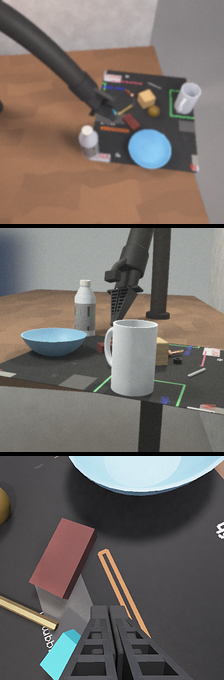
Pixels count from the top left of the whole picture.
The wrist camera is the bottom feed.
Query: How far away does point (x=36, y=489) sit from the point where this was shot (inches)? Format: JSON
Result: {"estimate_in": 7.0}
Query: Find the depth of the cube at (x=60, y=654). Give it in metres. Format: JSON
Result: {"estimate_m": 0.113}
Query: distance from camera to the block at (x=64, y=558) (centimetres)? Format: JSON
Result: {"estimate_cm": 13.9}
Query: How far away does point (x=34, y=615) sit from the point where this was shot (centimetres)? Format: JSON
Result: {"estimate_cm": 13.8}
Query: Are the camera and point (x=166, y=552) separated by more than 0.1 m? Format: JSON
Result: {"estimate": true}
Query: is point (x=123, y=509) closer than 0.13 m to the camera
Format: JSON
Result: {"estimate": false}
